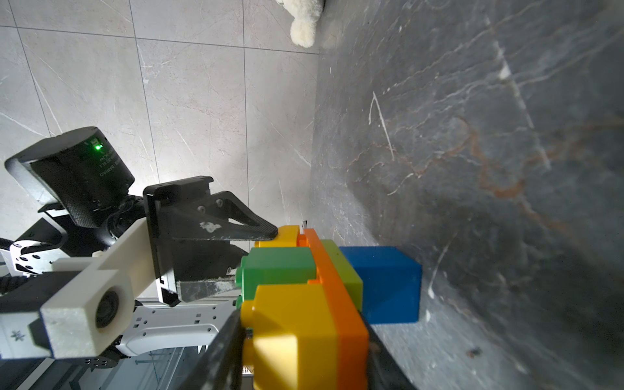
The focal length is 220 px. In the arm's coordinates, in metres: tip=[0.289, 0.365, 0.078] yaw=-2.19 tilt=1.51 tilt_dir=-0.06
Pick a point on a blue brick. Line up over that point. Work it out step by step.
Blue brick: pixel (391, 274)
Spot straight below the gripper: (450, 323)
Gap right in the image ≈ -0.013 m
Gap up in the image ≈ 0.024 m
Image right, in the arm's axes = (cos(yaw), sin(yaw)) = (cos(-2.19), sin(-2.19)) = (-0.580, -0.814)
Image up, in the arm's axes = (-sin(yaw), cos(yaw)) = (0.814, -0.580)
Move = gap right · image right + gap up · image up = -0.013 · (-0.580, -0.814) + 0.024 · (0.814, -0.580) = (0.027, -0.003) m
Target = tip + move = (0.289, 0.365) + (0.027, -0.003) = (0.316, 0.362) m
Distance to move = √(0.027² + (-0.003)²) = 0.027 m
Lined up before the move (within 0.02 m)? 0.027 ≥ 0.02, so no
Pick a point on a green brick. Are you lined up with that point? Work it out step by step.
Green brick: pixel (352, 280)
Spot straight below the gripper: (450, 323)
Gap right in the image ≈ 0.008 m (measured parallel to the ground, though from here the point appears left of the landing spot)
Gap up in the image ≈ 0.014 m
Image right, in the arm's axes = (cos(yaw), sin(yaw)) = (cos(-2.19), sin(-2.19)) = (-0.580, -0.814)
Image up, in the arm's axes = (-sin(yaw), cos(yaw)) = (0.814, -0.580)
Move = gap right · image right + gap up · image up = 0.008 · (-0.580, -0.814) + 0.014 · (0.814, -0.580) = (0.007, -0.015) m
Target = tip + move = (0.289, 0.365) + (0.007, -0.015) = (0.296, 0.350) m
Distance to move = √(0.007² + (-0.015)²) = 0.017 m
Lined up (within 0.02 m)? 0.017 < 0.02, so yes
